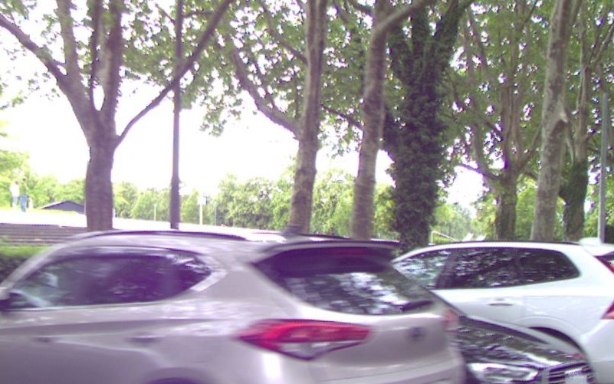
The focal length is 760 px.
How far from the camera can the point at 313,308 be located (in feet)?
12.1

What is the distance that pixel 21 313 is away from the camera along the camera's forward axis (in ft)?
16.1

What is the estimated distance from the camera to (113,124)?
55.0ft

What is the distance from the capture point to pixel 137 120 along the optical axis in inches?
639

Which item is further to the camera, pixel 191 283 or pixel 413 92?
pixel 413 92

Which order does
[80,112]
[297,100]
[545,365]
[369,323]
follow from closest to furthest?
[369,323], [545,365], [80,112], [297,100]

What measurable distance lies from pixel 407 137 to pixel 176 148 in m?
11.0

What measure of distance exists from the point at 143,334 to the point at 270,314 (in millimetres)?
862

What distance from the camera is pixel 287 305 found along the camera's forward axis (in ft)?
12.3

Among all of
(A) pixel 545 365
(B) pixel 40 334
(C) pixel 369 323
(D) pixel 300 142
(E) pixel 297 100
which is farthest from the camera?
(E) pixel 297 100

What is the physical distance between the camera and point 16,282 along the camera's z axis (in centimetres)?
523

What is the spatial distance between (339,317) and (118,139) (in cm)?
1361

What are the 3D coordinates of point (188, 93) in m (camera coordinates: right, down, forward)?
(-3.70, -2.97, 23.68)

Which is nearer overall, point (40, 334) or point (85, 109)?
point (40, 334)

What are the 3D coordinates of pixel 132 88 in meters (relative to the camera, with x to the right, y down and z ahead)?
(-5.87, -3.37, 25.18)

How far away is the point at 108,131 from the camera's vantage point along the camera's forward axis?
16.6 m

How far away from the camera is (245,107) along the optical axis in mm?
32837

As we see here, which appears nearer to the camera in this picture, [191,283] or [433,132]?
[191,283]

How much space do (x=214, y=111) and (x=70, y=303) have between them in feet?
88.3

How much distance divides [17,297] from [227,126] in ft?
92.3

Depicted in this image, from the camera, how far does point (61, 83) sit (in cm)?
1693

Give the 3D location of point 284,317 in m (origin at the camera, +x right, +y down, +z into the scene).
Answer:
(-0.11, 0.57, 3.62)

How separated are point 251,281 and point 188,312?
0.38 meters
